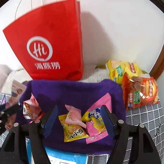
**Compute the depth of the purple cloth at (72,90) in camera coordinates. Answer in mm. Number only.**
257

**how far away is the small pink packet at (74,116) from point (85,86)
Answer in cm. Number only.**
11

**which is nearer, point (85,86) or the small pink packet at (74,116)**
small pink packet at (74,116)

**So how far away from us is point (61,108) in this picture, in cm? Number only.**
23

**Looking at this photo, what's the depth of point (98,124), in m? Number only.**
0.15

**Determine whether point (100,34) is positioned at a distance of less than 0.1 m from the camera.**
No.

